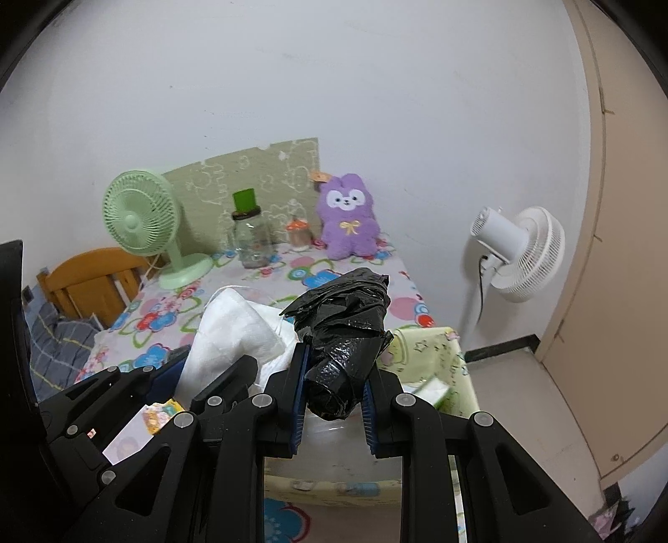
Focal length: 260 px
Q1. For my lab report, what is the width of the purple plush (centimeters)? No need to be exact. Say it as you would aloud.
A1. twelve centimetres

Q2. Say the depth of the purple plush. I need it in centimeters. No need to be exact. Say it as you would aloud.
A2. fifty-eight centimetres

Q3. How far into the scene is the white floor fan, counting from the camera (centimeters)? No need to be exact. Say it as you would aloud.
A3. fifty-four centimetres

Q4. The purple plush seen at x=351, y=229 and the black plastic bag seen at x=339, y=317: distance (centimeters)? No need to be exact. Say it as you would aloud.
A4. forty-nine centimetres

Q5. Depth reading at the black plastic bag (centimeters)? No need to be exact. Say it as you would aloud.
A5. eleven centimetres

